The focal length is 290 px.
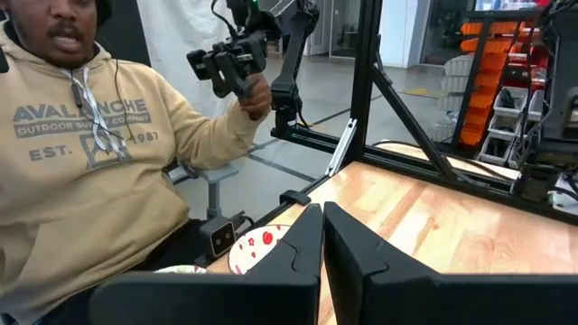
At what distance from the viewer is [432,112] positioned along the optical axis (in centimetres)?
356.0

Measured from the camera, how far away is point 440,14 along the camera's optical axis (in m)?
4.669

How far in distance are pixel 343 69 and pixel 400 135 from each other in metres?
2.818

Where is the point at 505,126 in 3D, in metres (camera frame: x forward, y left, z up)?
(2.220, -1.683, 0.297)

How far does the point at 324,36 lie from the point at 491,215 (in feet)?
18.366

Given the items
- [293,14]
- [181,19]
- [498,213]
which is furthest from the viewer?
[181,19]

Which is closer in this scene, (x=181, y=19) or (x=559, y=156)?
(x=559, y=156)

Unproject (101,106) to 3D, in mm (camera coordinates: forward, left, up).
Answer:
(540, 352, 109)

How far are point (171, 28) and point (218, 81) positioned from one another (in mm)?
2238

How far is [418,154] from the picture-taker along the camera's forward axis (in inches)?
30.12

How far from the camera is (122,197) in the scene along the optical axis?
0.557 meters

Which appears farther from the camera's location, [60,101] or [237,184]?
[237,184]

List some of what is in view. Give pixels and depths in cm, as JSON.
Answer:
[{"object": "hand controller", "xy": [229, 59], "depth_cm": 52.7}, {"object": "beige hoodie", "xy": [99, 154], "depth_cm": 52.4}]

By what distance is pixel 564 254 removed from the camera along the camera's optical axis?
45.7 cm

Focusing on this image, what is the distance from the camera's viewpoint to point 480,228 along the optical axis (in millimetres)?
517

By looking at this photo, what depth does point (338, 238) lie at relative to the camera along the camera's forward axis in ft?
0.254

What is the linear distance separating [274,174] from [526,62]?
87.98 inches

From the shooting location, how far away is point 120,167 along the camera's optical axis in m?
0.560
